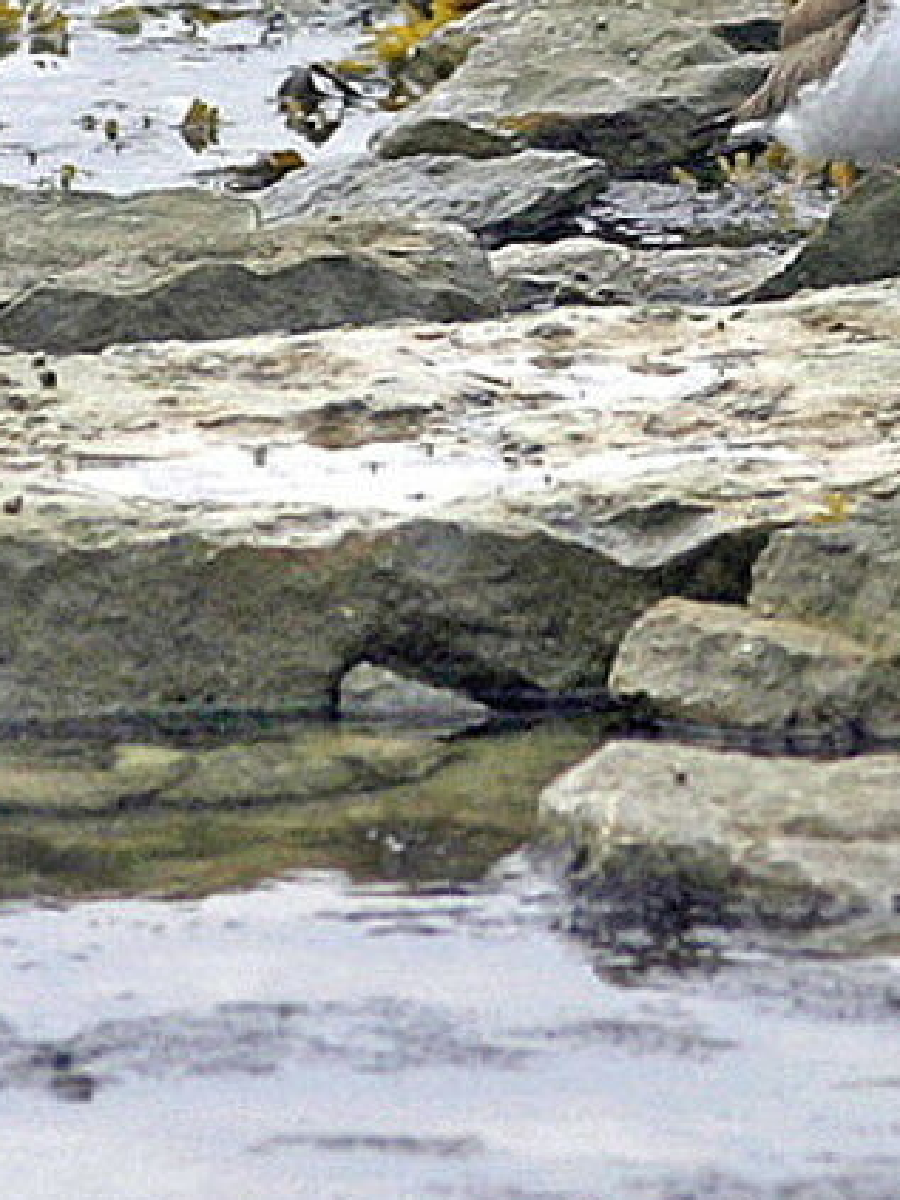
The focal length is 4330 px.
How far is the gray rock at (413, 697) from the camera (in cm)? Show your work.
Opposite edges: (336, 687), (490, 719)
Real size ≈ 31.6 cm
Size in pixels = √((490 − 336)² + (719 − 687)²) = 157 px
Depth = focal length × real size ÷ size in pixels = 4330 × 31.6 ÷ 157 = 871.5 cm
